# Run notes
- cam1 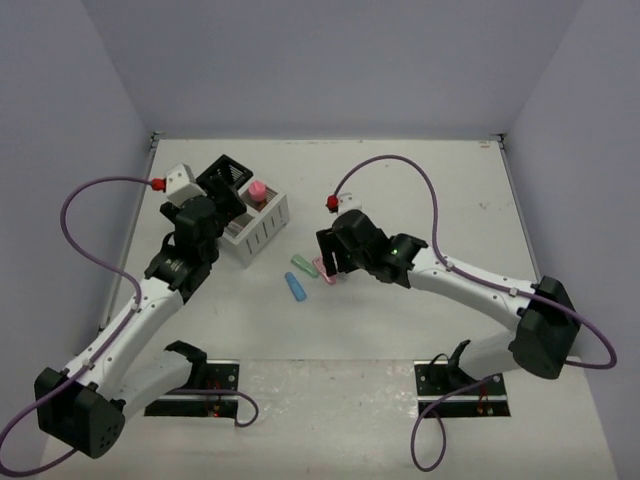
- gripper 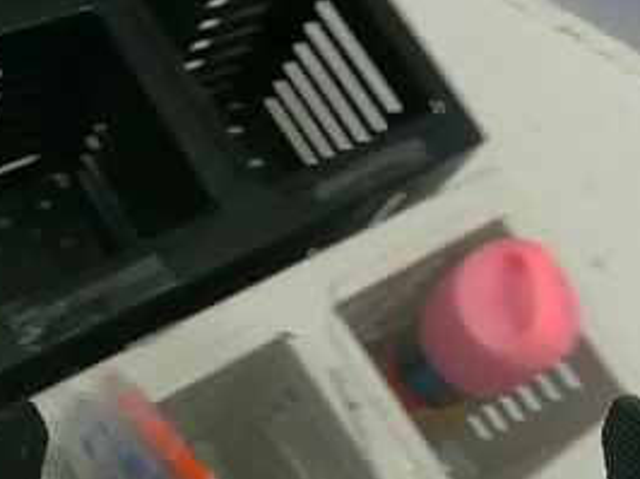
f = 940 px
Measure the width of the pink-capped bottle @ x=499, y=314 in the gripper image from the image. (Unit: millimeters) Best guess: 40 mm.
